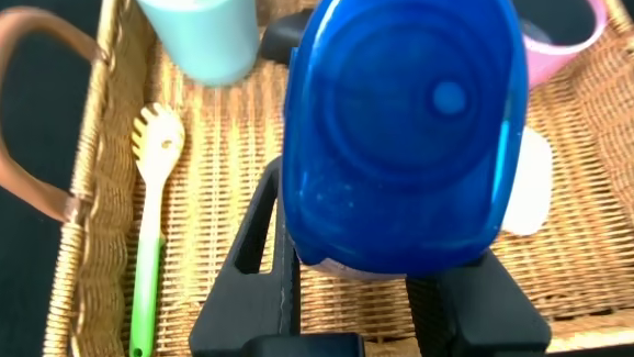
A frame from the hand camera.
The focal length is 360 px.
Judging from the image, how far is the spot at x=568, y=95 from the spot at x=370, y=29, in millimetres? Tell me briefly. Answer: Just about 354 millimeters.
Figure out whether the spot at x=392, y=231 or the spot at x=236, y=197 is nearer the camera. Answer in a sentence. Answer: It's the spot at x=392, y=231.
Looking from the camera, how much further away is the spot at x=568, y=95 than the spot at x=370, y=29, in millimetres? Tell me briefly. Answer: Looks like 268 millimeters.
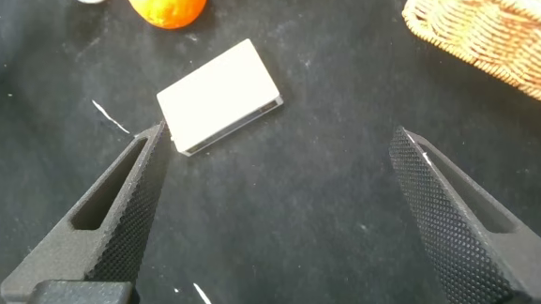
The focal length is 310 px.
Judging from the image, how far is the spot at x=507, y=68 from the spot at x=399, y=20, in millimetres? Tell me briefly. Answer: Just about 85 millimeters.
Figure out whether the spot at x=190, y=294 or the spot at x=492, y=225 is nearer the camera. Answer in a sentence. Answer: It's the spot at x=492, y=225.
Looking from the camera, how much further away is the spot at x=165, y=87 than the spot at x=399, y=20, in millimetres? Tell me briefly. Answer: Looks like 43 millimeters.
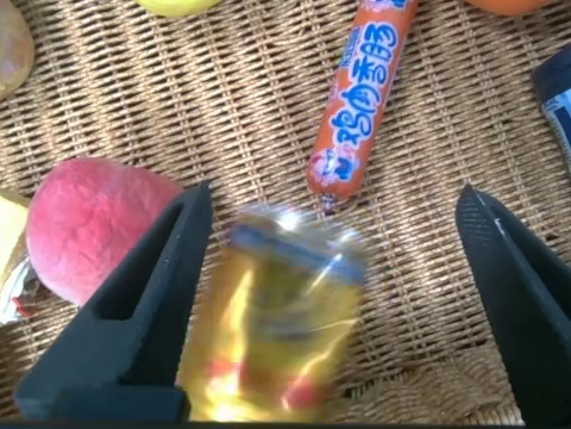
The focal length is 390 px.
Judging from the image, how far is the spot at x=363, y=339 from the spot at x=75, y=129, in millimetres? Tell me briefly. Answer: Just about 199 millimeters.
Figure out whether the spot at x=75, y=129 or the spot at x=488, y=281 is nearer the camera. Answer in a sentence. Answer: It's the spot at x=488, y=281.
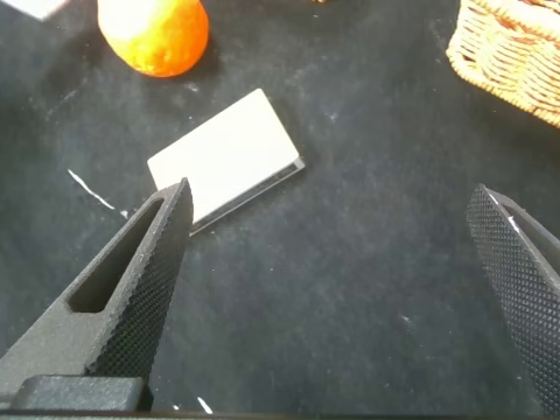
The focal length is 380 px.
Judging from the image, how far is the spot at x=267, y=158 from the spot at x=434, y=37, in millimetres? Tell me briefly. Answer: Just about 139 millimeters.
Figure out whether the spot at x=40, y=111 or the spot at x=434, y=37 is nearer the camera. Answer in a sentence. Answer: It's the spot at x=434, y=37.
